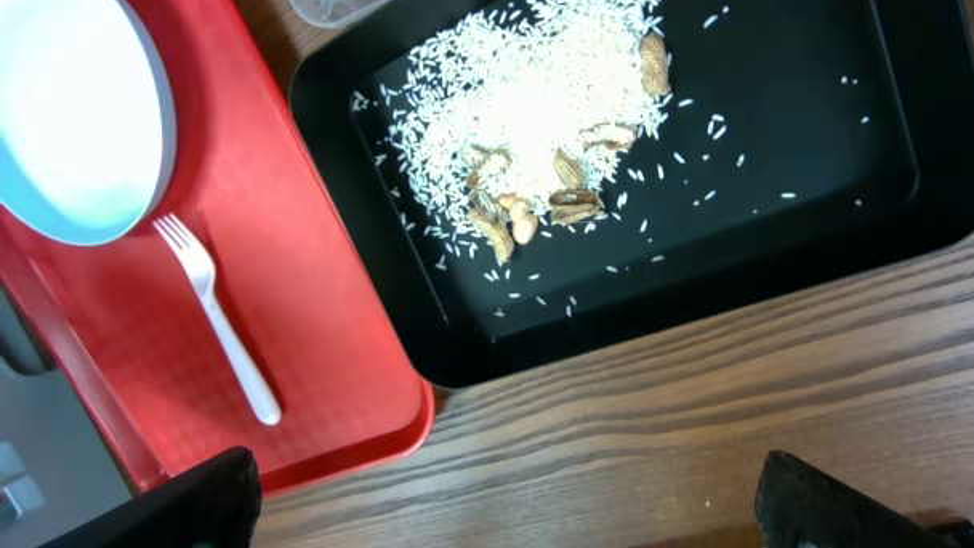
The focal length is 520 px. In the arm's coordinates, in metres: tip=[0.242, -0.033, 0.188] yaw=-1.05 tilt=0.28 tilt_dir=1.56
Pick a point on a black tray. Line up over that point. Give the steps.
Black tray: pixel (891, 178)
Spot straight below the gripper: (597, 249)
Error right in the picture ≈ 0.130 m
Error up in the picture ≈ 0.041 m
Picture right, in the arm's axes = (cos(yaw), sin(yaw)) = (cos(-1.05), sin(-1.05)) = (0.498, -0.867)
Picture up, in the arm's axes = (-sin(yaw), cos(yaw)) = (0.867, 0.498)
Move = error right × picture right + error up × picture up = 0.130 × (0.498, -0.867) + 0.041 × (0.867, 0.498) = (0.100, -0.092) m
Goal = tip + move = (0.242, -0.033) + (0.100, -0.092) = (0.342, -0.125) m
Distance to move = √(0.100² + (-0.092)²) = 0.136 m
Already lined up (within 0.02 m)? 0.136 ≥ 0.02, so no
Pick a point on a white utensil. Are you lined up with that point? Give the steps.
White utensil: pixel (194, 255)
Spot straight below the gripper: (597, 249)
Error right in the picture ≈ -0.266 m
Error up in the picture ≈ -0.022 m
Picture right, in the arm's axes = (cos(yaw), sin(yaw)) = (cos(-1.05), sin(-1.05)) = (0.498, -0.867)
Picture up, in the arm's axes = (-sin(yaw), cos(yaw)) = (0.867, 0.498)
Move = error right × picture right + error up × picture up = -0.266 × (0.498, -0.867) + (-0.022) × (0.867, 0.498) = (-0.152, 0.220) m
Goal = tip + move = (0.242, -0.033) + (-0.152, 0.220) = (0.090, 0.187) m
Distance to move = √((-0.152)² + 0.220²) = 0.267 m
Lined up (within 0.02 m)? 0.267 ≥ 0.02, so no
